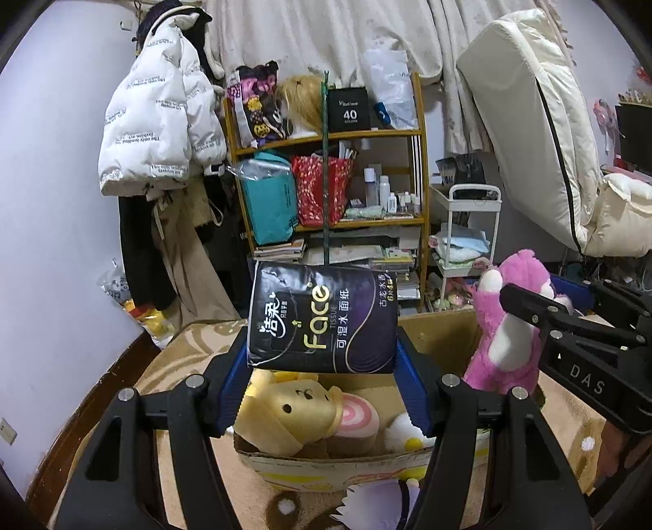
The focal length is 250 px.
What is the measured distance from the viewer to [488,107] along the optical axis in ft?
2.105

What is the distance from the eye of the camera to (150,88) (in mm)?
463

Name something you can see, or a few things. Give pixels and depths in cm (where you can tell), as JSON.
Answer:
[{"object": "purple-white plush", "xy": [379, 501]}, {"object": "open cardboard box", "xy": [334, 464], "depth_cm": 12.5}, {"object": "pink swirl roll plush", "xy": [358, 416], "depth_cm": 20.6}, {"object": "black tissue pack", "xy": [322, 320], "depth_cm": 9.9}, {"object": "yellow bear plush", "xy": [285, 411], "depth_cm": 14.5}, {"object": "cluttered wooden shelf", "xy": [334, 183], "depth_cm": 84.1}]

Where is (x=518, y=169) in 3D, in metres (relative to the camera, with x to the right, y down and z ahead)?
(0.677, -0.331, 0.621)

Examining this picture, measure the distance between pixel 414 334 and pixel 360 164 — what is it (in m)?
0.966

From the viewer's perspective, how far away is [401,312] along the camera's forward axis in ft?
3.481

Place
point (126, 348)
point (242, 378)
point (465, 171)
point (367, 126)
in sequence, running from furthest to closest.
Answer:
point (126, 348), point (367, 126), point (465, 171), point (242, 378)

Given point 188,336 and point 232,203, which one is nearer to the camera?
point 188,336

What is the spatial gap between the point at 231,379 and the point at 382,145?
3.740 feet

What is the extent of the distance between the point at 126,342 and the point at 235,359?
123.1 cm

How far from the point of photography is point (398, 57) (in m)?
0.649

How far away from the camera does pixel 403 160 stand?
1.011m

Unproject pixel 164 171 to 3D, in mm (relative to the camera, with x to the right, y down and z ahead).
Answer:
(-429, -257, 551)

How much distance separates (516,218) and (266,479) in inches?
56.68

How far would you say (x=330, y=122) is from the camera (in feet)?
2.502

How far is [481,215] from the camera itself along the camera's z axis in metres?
0.926

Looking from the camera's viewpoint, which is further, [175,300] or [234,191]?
[234,191]

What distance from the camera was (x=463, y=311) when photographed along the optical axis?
0.245 meters
